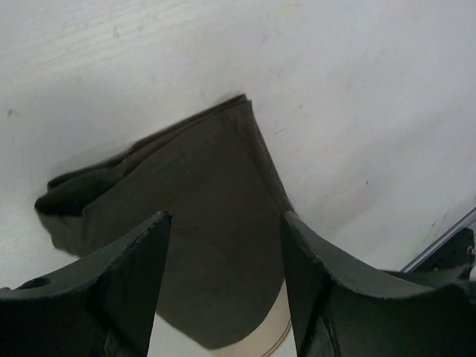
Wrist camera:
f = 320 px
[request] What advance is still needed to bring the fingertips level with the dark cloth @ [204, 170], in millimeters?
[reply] The dark cloth @ [204, 170] is 95 millimeters ahead.
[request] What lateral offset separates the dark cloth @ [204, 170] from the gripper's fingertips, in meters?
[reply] Approximately 0.024 meters to the left.
